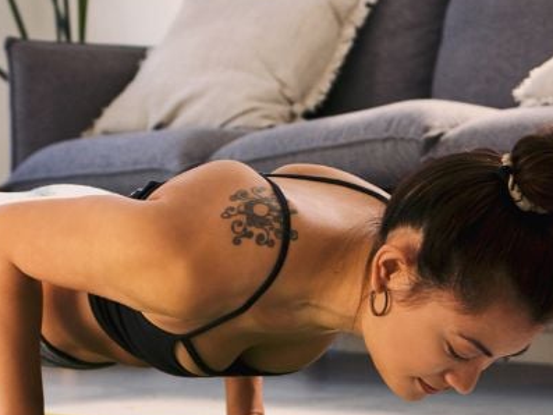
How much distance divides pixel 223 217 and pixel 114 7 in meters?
3.79

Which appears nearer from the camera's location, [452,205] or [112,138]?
[452,205]

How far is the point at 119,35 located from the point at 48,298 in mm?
3336

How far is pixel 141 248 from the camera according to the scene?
1.83m

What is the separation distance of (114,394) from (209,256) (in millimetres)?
1845

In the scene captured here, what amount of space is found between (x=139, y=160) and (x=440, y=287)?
7.14 ft

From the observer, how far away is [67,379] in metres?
4.12

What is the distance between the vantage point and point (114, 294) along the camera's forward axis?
191 cm

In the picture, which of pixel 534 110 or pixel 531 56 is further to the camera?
pixel 531 56

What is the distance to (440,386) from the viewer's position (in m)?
1.81

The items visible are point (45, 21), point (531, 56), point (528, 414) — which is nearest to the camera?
point (528, 414)

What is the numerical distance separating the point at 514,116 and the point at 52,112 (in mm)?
1632

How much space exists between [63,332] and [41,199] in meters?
0.31

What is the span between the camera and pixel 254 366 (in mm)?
2128

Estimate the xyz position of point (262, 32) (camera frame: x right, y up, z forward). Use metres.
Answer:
(-0.04, 0.44, 4.26)

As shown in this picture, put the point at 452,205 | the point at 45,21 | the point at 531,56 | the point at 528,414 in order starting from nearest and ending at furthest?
the point at 452,205 → the point at 528,414 → the point at 531,56 → the point at 45,21

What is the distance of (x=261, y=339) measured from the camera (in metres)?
2.07

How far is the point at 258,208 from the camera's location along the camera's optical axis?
74.4 inches

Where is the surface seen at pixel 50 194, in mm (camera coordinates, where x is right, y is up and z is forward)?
(-309, 18, 2302)

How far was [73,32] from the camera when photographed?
18.7 feet

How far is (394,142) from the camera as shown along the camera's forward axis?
3.31 metres

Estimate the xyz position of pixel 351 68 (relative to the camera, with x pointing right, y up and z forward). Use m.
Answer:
(0.19, 0.35, 4.28)

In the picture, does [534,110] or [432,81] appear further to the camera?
[432,81]
